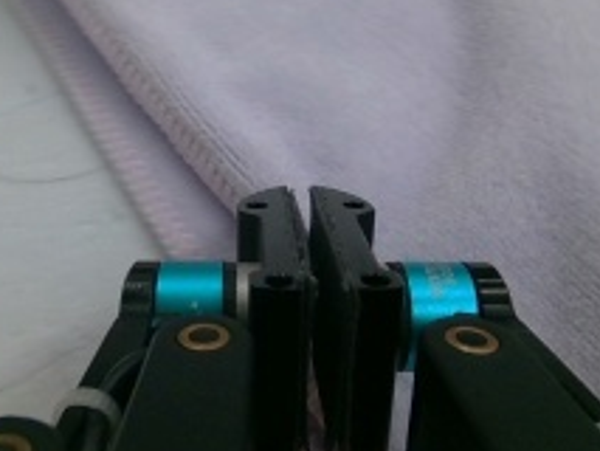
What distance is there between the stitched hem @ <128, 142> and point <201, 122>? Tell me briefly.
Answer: ~0.022 meters
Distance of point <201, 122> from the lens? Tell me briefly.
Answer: Looks like 0.114 meters.
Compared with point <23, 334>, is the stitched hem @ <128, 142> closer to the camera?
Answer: No
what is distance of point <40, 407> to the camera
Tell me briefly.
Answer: Maybe 0.097 meters.
